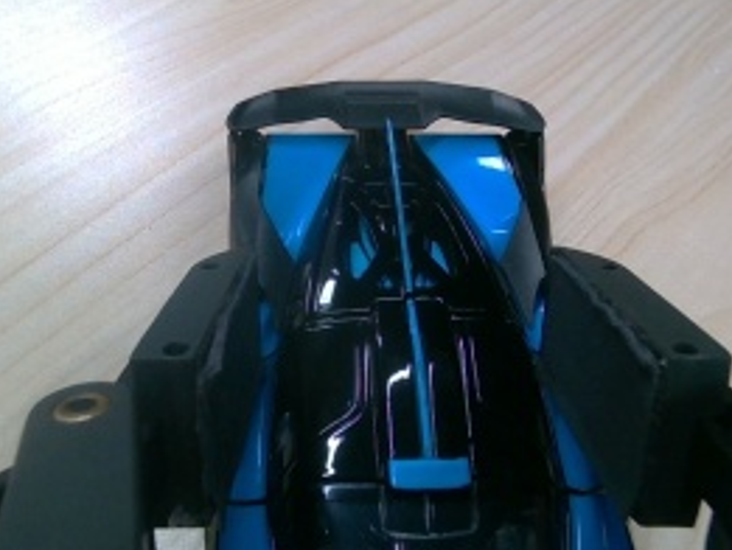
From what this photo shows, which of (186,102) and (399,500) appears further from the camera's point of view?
(186,102)

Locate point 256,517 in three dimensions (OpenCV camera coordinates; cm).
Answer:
(-1.4, 3.0, 7.6)

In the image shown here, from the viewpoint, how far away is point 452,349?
0.276ft

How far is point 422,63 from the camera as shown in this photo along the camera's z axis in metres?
0.198

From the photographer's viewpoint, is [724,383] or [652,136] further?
[652,136]

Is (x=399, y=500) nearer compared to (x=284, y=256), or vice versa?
(x=399, y=500)

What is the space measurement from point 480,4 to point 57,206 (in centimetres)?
16.1

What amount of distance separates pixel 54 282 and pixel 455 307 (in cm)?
9.9

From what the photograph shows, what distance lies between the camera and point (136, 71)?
0.605 feet

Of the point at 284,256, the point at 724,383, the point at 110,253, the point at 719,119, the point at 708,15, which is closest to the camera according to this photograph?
the point at 724,383

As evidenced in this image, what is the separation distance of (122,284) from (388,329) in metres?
0.082

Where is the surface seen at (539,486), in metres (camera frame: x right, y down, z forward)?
(0.022, 0.027, 0.078)

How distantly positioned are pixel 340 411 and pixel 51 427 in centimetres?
3.4

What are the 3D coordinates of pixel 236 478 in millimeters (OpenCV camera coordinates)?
(-17, 26, 78)

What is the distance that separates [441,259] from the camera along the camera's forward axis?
9.4 cm

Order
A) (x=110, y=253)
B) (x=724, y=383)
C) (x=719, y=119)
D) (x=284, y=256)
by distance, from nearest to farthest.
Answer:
(x=724, y=383)
(x=284, y=256)
(x=110, y=253)
(x=719, y=119)

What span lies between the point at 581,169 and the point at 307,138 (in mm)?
93

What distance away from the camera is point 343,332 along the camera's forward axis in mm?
86

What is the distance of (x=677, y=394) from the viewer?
0.221ft

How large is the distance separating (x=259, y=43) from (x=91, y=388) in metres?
0.156

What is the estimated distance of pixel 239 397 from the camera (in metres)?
0.079

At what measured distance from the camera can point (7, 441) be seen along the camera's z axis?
118 mm

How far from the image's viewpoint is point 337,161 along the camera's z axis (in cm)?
11.2
